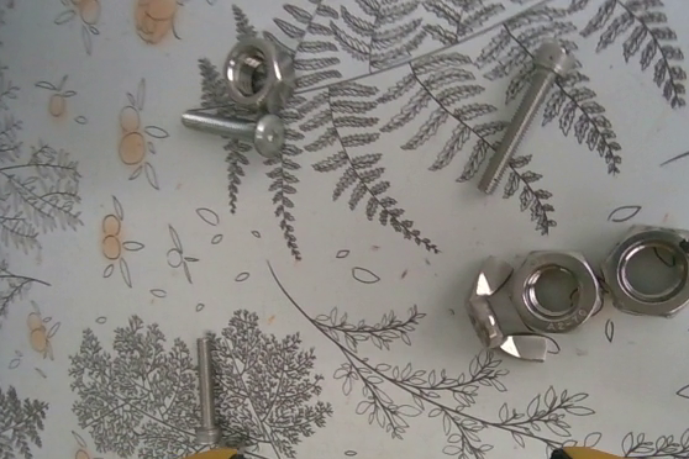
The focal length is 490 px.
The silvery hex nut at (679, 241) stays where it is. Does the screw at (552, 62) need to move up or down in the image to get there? down
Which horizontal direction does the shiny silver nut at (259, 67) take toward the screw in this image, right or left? right
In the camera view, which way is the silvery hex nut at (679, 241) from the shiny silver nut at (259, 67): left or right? right
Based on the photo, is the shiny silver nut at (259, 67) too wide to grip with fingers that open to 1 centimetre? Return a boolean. True
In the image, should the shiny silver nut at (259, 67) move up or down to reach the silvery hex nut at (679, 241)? down
